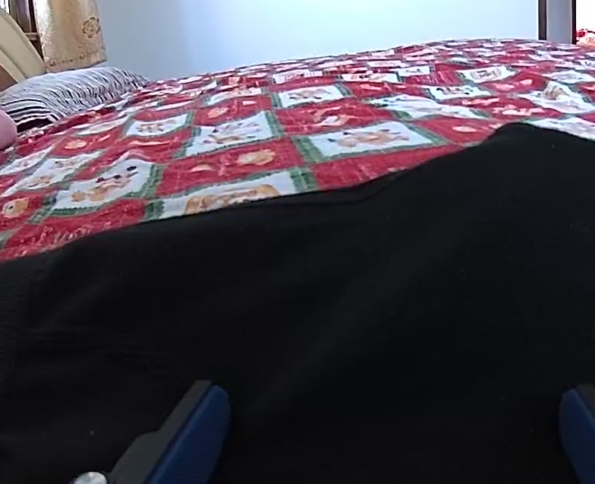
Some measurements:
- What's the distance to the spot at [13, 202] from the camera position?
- 31.9 centimeters
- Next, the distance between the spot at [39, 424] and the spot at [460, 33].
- 266.8 centimeters
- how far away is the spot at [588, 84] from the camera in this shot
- 52.9 centimeters
